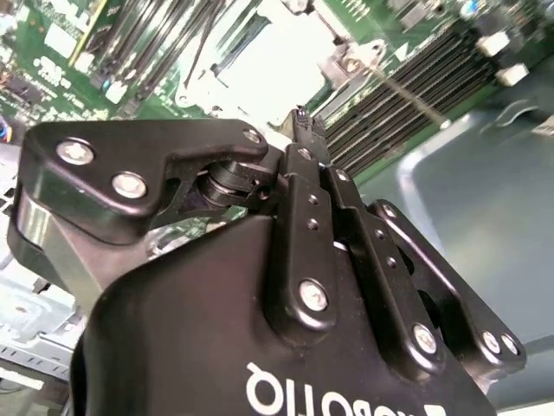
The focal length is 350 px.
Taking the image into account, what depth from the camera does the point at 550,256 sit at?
124mm

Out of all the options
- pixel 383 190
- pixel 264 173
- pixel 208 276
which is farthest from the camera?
pixel 383 190

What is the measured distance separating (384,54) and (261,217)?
130mm

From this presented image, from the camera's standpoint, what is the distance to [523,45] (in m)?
0.17

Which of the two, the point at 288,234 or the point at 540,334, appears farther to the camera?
the point at 540,334

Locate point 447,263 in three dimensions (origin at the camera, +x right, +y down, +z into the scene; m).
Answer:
(0.057, 0.019, 0.113)

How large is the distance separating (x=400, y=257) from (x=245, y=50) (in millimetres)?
130

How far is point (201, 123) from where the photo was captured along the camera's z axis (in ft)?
0.36

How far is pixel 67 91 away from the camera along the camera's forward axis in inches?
7.91

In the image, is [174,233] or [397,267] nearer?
[397,267]

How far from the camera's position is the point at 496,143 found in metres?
0.17

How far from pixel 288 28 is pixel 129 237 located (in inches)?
5.33

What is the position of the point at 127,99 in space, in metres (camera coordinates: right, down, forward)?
(-0.079, -0.058, 0.184)

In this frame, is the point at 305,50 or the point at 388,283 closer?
the point at 388,283

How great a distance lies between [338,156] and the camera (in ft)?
0.71

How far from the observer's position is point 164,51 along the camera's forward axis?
0.591 ft

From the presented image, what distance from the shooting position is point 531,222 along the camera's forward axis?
0.14 m

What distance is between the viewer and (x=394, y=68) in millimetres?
180

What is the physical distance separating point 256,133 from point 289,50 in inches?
2.88

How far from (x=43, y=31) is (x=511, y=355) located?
0.806ft

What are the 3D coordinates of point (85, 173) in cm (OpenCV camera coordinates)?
(-3.9, -0.7, 7.0)

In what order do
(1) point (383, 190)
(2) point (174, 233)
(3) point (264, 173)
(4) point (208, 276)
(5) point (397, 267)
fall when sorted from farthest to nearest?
(2) point (174, 233), (1) point (383, 190), (3) point (264, 173), (5) point (397, 267), (4) point (208, 276)

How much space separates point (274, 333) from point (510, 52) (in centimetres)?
17.0
